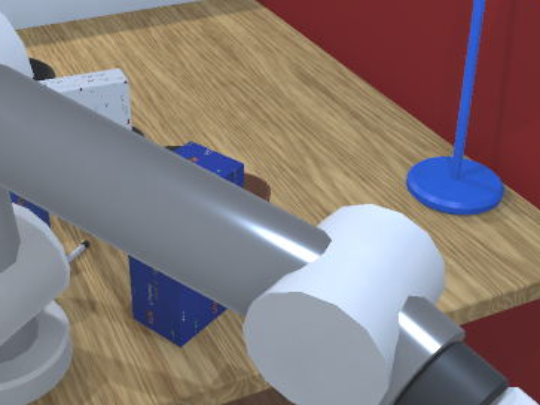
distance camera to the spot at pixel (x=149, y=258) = 52.3cm.
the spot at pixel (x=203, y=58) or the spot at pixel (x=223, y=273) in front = The spot at pixel (x=223, y=273).
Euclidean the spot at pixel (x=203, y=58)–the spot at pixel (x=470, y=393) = 93.1cm.
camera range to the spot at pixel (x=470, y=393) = 47.1cm.
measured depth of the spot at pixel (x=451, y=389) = 47.4cm.
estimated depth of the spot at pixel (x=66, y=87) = 83.0cm.
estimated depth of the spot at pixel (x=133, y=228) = 51.1cm.
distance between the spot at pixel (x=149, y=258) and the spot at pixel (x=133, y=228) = 2.6cm.
